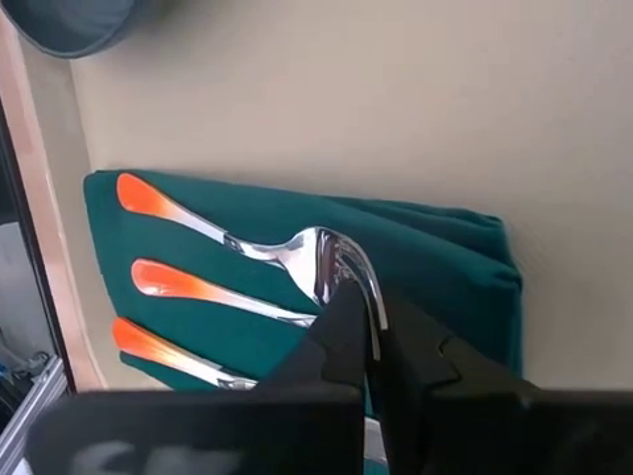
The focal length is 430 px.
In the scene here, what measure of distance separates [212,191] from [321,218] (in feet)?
0.18

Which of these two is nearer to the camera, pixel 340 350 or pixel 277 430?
pixel 277 430

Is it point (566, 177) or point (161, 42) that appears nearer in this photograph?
point (566, 177)

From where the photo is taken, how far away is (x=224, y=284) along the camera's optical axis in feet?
0.60

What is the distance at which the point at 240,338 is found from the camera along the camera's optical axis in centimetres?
18.3

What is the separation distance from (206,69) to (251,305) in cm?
10.0

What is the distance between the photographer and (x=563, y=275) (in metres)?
0.11

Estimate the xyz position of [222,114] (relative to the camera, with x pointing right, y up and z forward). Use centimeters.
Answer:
(-3.9, 5.1, 17.7)

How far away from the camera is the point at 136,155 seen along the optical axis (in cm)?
22.9

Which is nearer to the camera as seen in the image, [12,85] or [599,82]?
[599,82]

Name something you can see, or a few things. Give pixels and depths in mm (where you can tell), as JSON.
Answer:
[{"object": "green napkin", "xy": [451, 269], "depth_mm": 122}, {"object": "spoon", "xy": [322, 253]}]

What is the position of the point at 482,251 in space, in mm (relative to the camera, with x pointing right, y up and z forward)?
(47, -4, 119)

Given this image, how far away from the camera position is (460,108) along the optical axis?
115mm

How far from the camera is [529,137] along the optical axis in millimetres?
107

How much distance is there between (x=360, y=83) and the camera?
0.13 metres

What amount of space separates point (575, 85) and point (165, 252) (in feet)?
0.57

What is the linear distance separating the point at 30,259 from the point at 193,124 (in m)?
0.30

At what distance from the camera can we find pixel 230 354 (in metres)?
0.19
